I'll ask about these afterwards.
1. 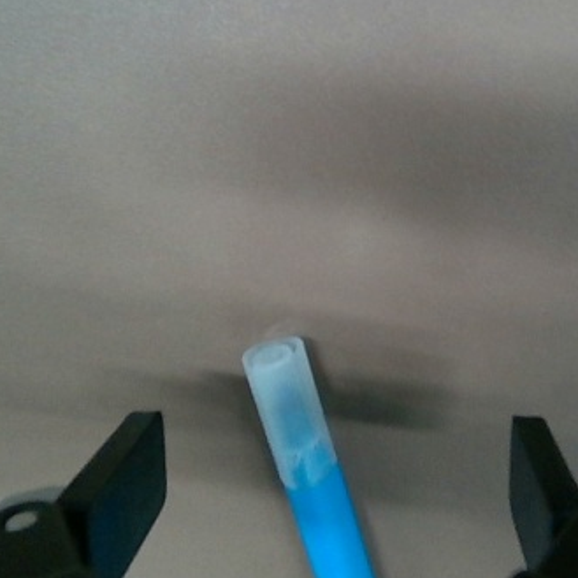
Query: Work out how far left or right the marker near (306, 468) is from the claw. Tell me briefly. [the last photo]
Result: Around 1.0 centimeters left.
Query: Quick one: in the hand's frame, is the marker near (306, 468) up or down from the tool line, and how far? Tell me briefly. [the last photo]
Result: Moving 0.9 centimeters down aligns it.
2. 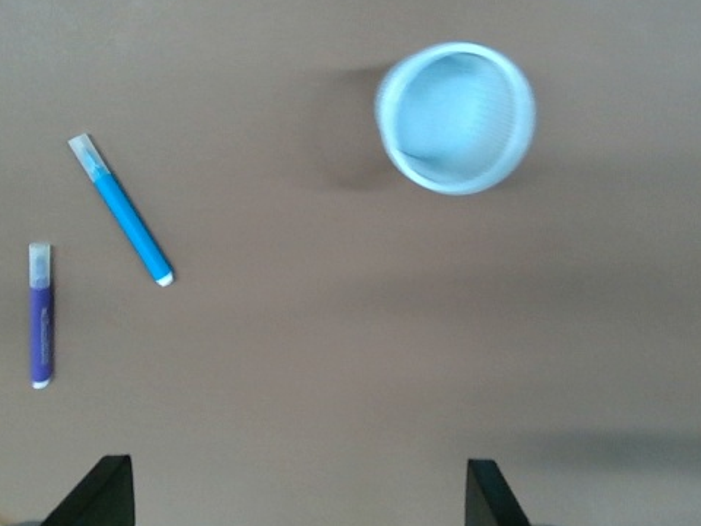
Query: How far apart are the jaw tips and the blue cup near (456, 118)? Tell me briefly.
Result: It's 33.7 centimeters.
